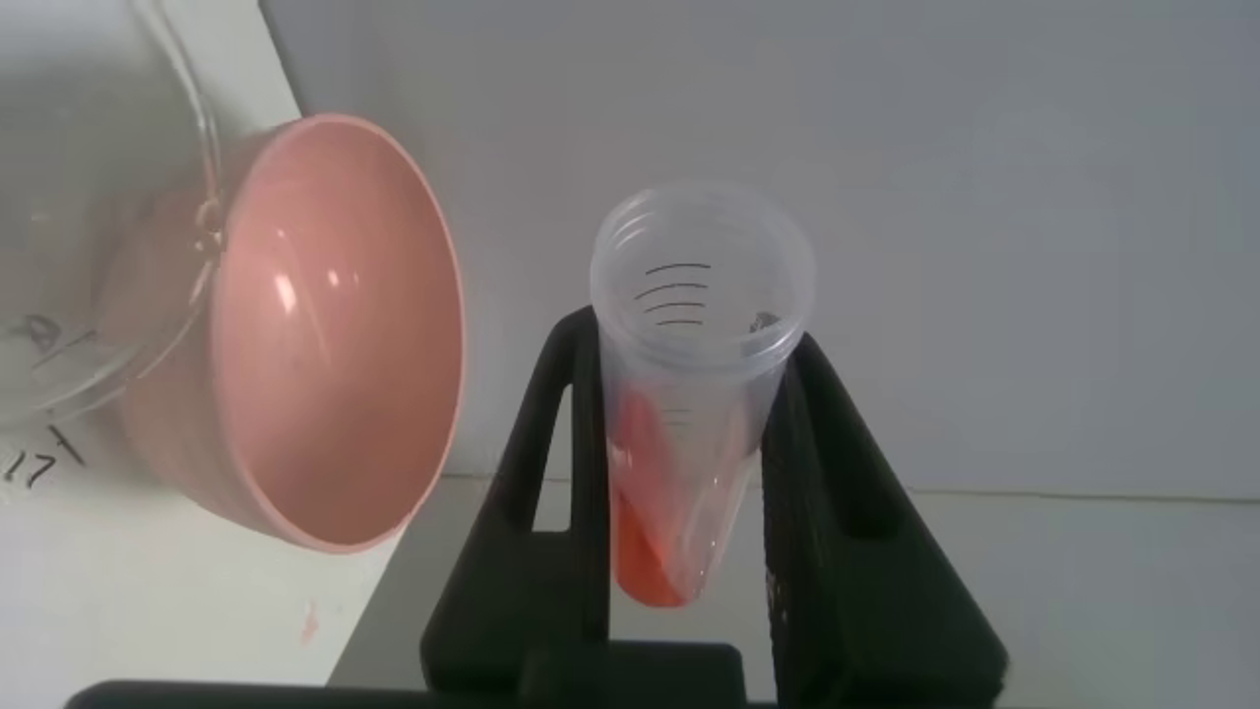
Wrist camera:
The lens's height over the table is 8 in.
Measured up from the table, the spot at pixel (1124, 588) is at 16 in.
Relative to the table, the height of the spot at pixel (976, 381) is 13 in.
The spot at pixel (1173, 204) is 15 in above the table.
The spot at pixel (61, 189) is 0 in above the table.
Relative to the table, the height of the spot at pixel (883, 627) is 9 in.
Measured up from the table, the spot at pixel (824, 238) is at 9 in.
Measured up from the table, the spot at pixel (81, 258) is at 0 in.
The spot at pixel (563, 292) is 4 in above the table.
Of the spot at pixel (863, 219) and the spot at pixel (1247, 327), the spot at pixel (863, 219) is lower.
